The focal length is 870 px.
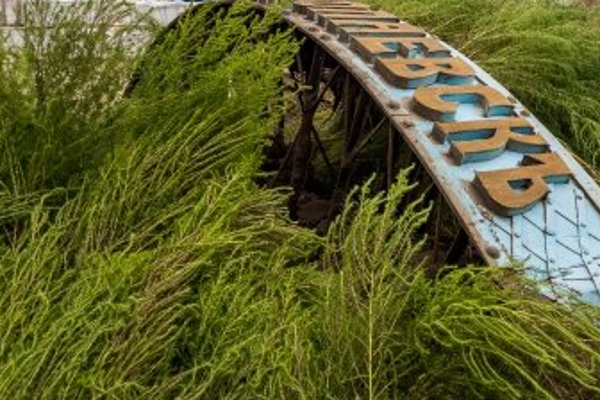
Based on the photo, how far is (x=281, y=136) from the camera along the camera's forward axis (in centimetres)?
637

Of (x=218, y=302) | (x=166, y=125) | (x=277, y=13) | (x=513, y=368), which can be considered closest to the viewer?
(x=513, y=368)

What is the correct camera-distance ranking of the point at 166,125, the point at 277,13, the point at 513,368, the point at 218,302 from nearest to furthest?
the point at 513,368 → the point at 218,302 → the point at 166,125 → the point at 277,13

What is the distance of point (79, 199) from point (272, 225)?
67 centimetres

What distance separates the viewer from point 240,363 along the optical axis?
249cm

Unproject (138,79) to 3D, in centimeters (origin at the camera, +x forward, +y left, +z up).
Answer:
(397, 72, 55)

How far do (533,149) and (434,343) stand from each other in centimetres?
156

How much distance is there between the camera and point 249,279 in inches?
114

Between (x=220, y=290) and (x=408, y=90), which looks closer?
(x=220, y=290)

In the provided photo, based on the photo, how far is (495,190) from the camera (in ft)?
11.0

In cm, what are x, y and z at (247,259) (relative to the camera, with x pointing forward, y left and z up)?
(305, 18, -20)

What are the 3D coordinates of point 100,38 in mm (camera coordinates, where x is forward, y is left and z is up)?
(3599, 809, 664)

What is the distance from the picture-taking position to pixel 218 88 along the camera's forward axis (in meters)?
3.60

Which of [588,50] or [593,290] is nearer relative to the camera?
[593,290]

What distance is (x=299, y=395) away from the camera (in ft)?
7.61

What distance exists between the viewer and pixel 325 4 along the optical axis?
583 centimetres

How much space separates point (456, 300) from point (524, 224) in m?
1.05

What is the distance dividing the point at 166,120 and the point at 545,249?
5.11 feet

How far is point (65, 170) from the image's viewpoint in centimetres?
330

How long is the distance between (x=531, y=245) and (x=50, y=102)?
187 centimetres

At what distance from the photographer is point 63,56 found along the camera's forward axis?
11.5ft

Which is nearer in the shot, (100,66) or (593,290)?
(593,290)

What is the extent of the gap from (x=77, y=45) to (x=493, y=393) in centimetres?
218
